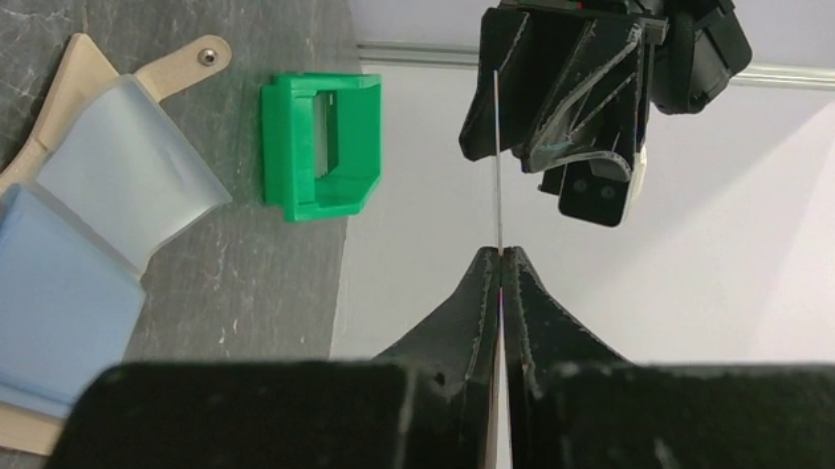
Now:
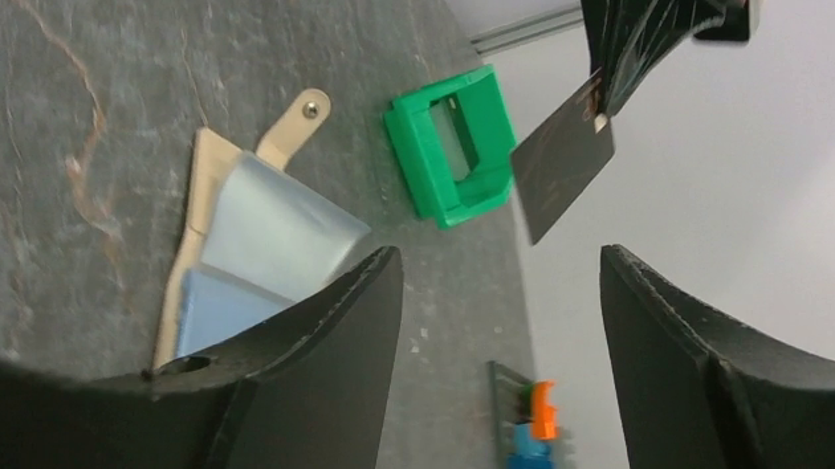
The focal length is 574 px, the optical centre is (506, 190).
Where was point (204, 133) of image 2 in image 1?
[82, 39]
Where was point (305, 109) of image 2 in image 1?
[202, 54]
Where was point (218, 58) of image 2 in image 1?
out of view
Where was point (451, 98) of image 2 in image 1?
[331, 94]
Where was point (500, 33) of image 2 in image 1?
[386, 48]
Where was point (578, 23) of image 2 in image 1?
[463, 65]
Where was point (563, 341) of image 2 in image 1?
hidden
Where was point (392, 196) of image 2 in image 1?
[246, 173]
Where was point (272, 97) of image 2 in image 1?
[162, 27]
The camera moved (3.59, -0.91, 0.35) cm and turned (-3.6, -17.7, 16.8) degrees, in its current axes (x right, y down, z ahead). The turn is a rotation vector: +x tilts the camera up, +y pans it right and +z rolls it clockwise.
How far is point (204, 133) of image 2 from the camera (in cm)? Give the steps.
In image 1: (82, 39)
Lens distortion: small
Without the rotation = (82, 39) rotated by (3.6, 17.7, -16.8) degrees = (281, 115)
Shift in x = 281 - 204 = 77 px
Pixels from centre = 281 - 506 = -225 px
Depth = (focal length × move right - pixels from centre × move ahead) / shift = (574 × 3.59 - (-225) × 0.35) / 77 = (2060.66 - (-78.75)) / 77 = 2139.41 / 77 = 27.8 cm
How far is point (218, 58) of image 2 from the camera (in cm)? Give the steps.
In image 1: out of view, so can't triangulate
Depth by eye ≈ 31.6 cm
